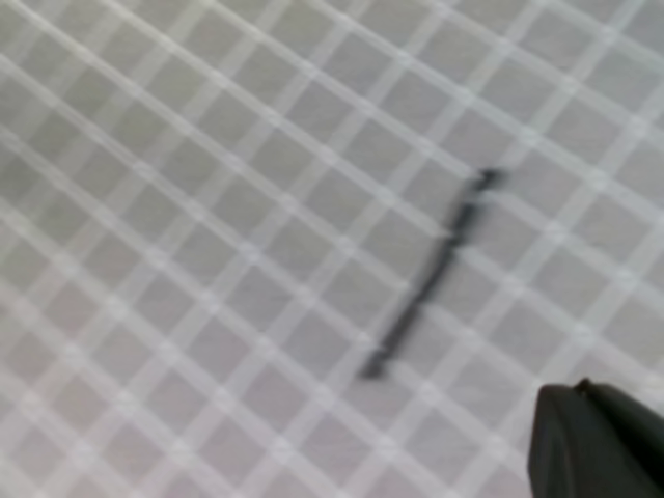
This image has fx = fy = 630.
Is it the case that the point at (88,460) lies farther from the camera than the point at (24,47)?
=> no
What is the distance between the camera and the point at (319,391)? Roughly is fine. Tell me briefly.
=> Approximately 388 mm.
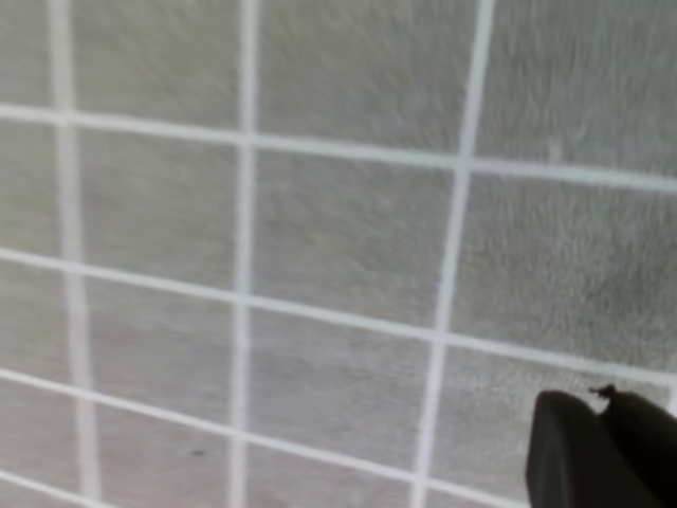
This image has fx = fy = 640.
Is it the case that the point at (94,224) lies farther from the camera than the point at (551,339)?
=> yes
What is the distance between the camera and the point at (526,423)? Roughly is fine. Tell me briefly.
=> Approximately 147 mm.
